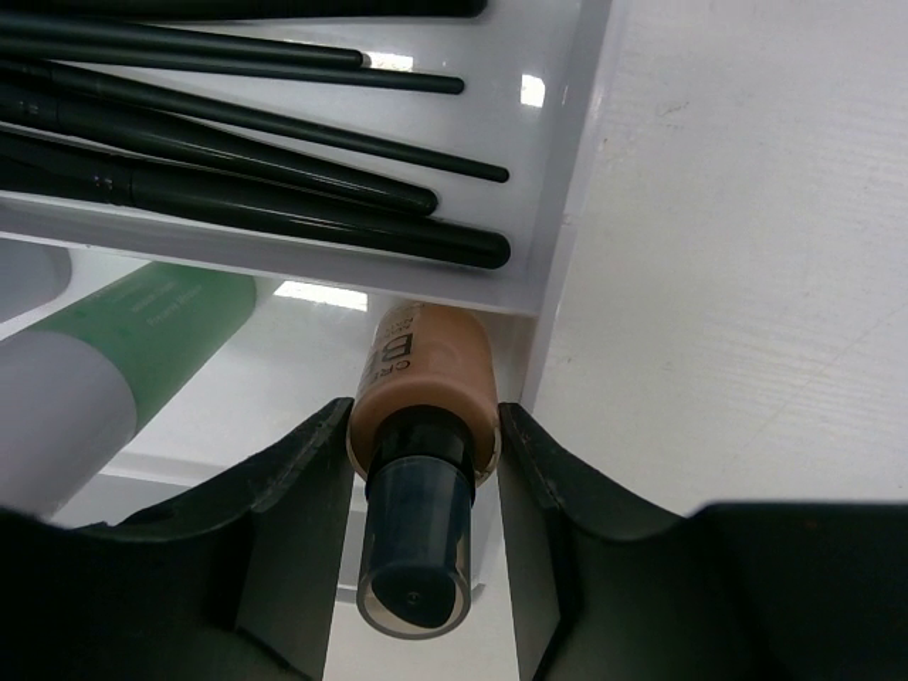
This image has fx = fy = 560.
The sideways correction needed to align the end effector with the green bottle at pixel 158,319 is 2.4 inches left.
The sideways correction needed to align the end effector with the tray at pixel 568,213 is 1.5 inches right.
The scene depth at the tray at pixel 568,213 is 6.2 inches.
